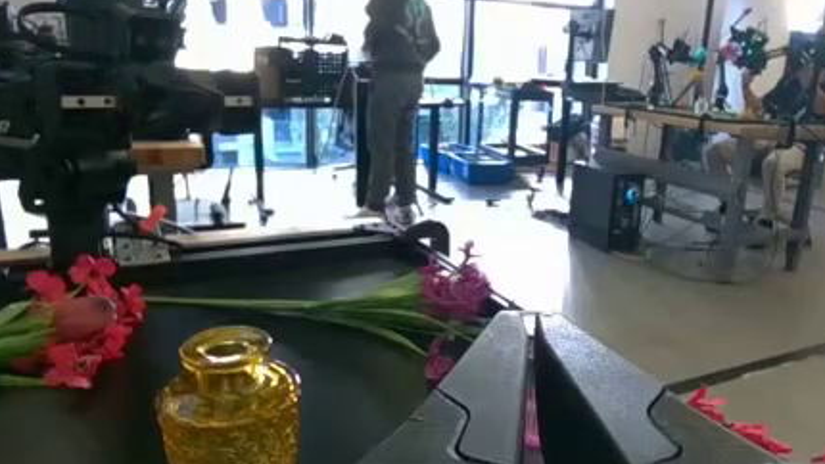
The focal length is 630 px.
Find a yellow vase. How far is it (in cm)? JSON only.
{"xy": [227, 405], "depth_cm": 32.8}
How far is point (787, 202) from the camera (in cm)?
360.2
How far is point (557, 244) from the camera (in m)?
3.807
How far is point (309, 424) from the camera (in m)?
0.436
